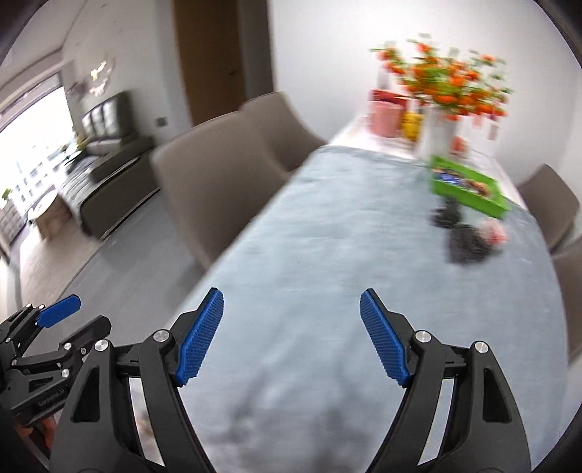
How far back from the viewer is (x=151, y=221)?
1634 mm

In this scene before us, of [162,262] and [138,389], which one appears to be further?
[162,262]

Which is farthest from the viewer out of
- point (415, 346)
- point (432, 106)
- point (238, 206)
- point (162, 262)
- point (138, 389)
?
point (162, 262)

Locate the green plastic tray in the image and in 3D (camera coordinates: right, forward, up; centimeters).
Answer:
[469, 194], at (44.2, 41.8, 9.9)

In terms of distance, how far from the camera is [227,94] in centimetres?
203.0

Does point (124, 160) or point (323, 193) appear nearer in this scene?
point (323, 193)

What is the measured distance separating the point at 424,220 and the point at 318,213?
0.229 metres

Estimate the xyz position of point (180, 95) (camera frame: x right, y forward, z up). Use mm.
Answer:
(-961, 1511, 1218)

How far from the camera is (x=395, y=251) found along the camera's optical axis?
35.9cm

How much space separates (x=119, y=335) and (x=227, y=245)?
960mm

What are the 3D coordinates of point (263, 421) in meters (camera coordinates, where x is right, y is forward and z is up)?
(-0.031, 0.189, -0.214)

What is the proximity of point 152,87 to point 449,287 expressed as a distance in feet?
7.548

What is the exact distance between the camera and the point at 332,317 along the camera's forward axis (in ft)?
0.939

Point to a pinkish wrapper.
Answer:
[494,233]

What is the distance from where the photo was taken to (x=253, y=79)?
225.0 cm

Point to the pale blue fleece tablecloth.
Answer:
(327, 262)

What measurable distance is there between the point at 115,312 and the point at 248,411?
53.75 inches

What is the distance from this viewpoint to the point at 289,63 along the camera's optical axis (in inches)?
36.54

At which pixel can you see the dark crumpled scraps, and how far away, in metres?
(464, 241), 0.320 metres

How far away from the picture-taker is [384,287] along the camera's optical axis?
0.312 m

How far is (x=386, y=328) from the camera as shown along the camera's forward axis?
0.081m
